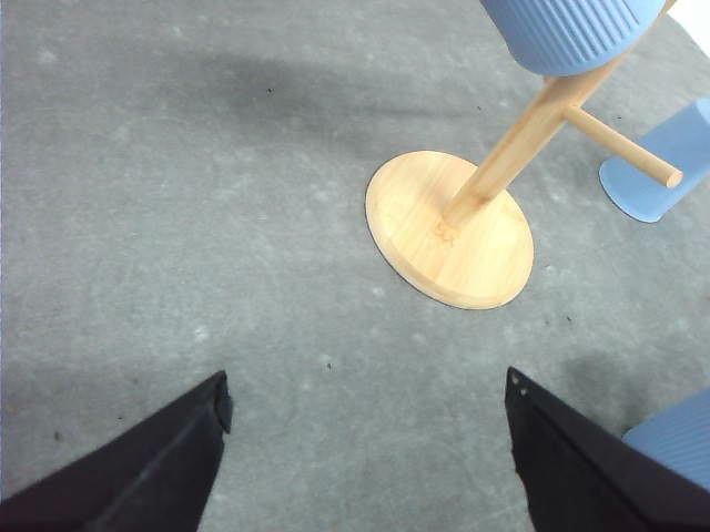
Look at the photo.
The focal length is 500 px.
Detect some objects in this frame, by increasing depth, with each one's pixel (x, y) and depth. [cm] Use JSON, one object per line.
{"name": "blue ribbed cup", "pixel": [556, 38], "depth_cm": 23.4}
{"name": "blue ribbed cup", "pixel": [678, 437], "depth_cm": 31.7}
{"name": "wooden mug rack", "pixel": [450, 226], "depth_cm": 40.9}
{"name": "blue ribbed cup", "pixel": [682, 140], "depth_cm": 49.0}

